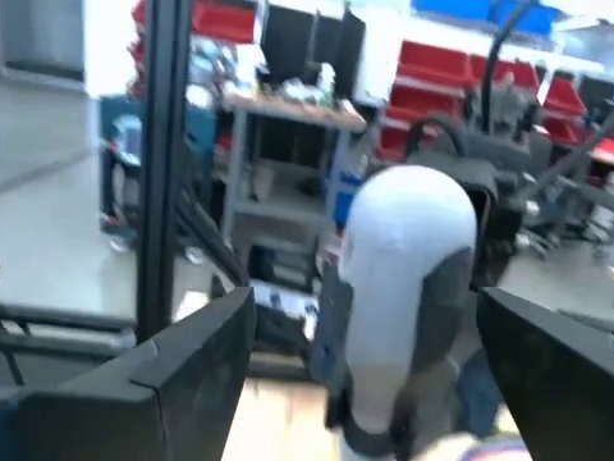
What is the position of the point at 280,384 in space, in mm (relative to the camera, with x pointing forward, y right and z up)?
(540, -34, -202)

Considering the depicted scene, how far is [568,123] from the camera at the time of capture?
347.8 cm

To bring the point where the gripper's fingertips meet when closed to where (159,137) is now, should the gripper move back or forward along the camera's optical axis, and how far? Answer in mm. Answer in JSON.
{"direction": "forward", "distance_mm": 317}

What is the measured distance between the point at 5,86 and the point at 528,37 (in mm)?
5923

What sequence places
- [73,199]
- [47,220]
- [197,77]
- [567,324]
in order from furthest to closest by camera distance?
[73,199] → [47,220] → [197,77] → [567,324]

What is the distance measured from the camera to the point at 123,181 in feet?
7.395

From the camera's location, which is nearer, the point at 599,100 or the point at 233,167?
the point at 233,167

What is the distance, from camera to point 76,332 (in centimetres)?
54.7

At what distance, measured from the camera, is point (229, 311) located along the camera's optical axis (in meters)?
0.088

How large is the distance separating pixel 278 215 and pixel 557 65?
265.3 centimetres

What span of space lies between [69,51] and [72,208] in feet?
9.300

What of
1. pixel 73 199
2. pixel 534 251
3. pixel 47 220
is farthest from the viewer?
pixel 534 251

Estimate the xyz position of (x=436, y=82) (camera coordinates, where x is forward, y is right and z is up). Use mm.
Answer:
(3129, 1002, 1138)

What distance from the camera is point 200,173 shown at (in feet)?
7.521

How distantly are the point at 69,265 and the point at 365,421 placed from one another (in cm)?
225.3

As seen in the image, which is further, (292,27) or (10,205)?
(292,27)

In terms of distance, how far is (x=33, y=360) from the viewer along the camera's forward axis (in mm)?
507

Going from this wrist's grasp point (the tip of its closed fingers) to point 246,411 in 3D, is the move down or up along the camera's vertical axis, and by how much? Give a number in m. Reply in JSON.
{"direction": "down", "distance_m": 0.195}

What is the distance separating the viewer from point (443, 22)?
316.5 cm

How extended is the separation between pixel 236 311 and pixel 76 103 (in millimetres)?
6013

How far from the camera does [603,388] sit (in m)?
0.061

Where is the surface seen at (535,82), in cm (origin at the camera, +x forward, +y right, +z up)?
(319.0, 182.3, 117.9)

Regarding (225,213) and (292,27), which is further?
(292,27)

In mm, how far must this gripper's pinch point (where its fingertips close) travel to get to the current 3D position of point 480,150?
179

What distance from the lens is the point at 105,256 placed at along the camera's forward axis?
217.3 centimetres

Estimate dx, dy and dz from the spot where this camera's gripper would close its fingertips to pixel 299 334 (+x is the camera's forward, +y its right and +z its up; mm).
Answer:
(118, -19, -38)

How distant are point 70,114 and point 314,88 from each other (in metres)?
3.657
